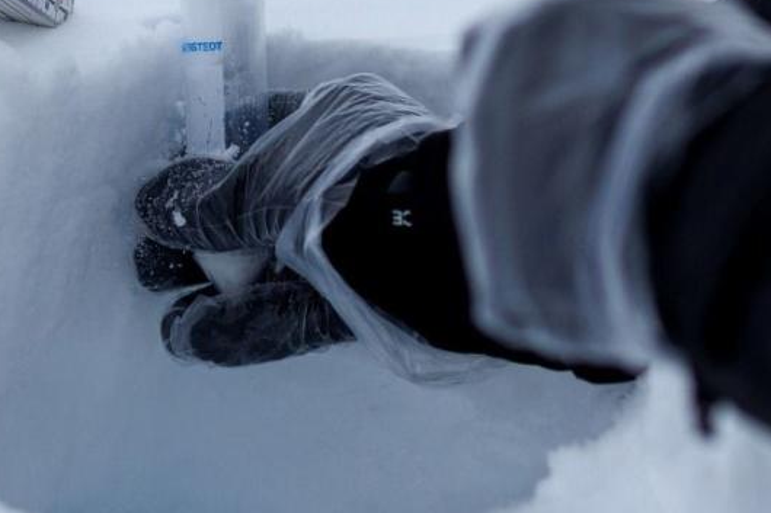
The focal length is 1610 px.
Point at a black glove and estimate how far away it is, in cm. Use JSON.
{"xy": [255, 224], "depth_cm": 61.7}
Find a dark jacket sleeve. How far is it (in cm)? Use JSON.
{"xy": [419, 256], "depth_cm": 56.0}
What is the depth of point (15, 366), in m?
0.611
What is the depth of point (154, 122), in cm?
65.5
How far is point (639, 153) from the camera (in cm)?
36.8
